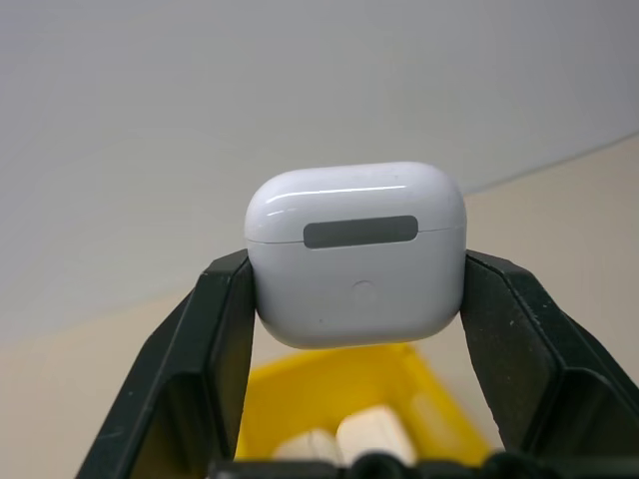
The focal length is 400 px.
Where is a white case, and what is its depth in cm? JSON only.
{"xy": [357, 246], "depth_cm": 8.5}
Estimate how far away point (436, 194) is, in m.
0.083
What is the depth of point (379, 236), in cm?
8.4
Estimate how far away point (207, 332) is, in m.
0.064
